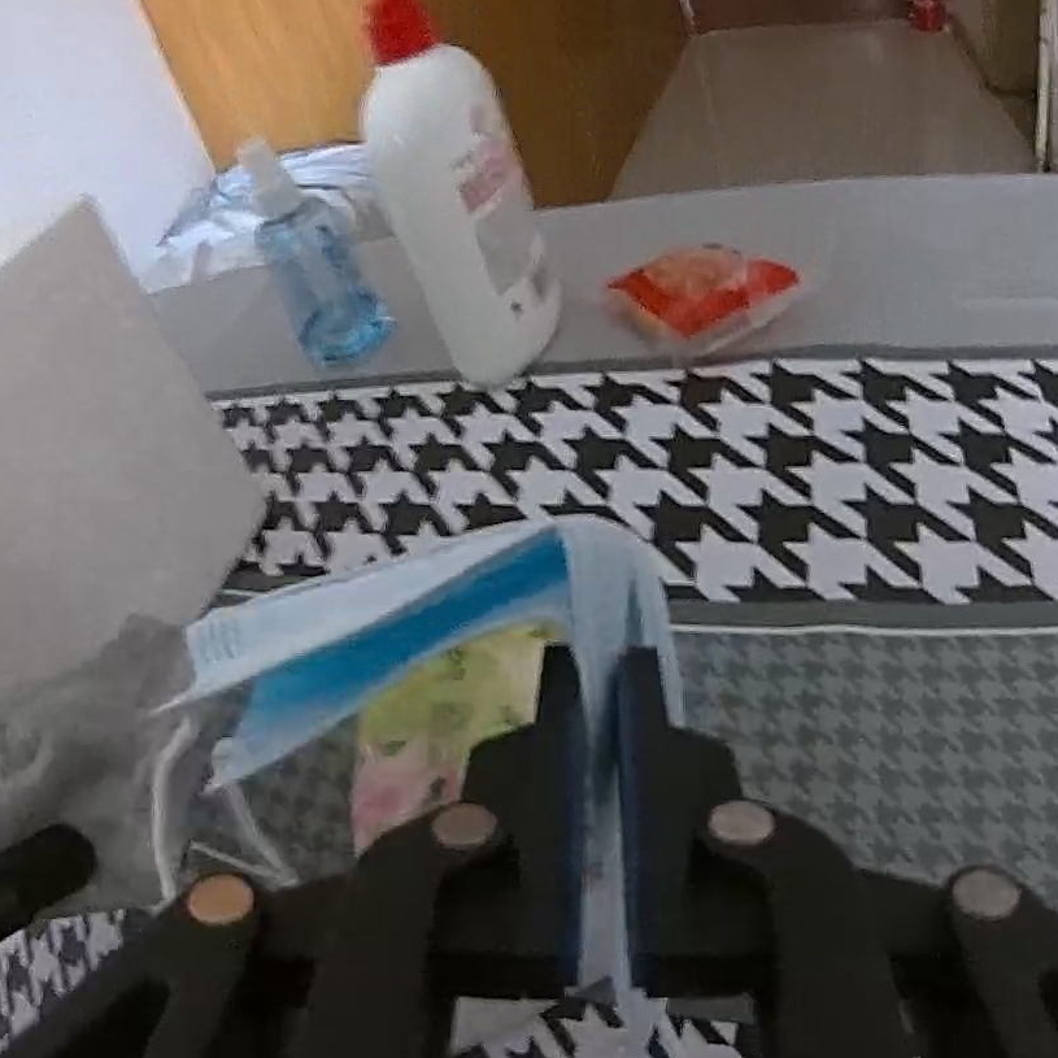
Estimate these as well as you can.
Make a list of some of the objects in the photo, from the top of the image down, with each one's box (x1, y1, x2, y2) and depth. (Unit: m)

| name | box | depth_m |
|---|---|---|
| blue spray bottle | [239, 141, 392, 366] | 0.392 |
| red snack packet | [605, 245, 802, 347] | 0.323 |

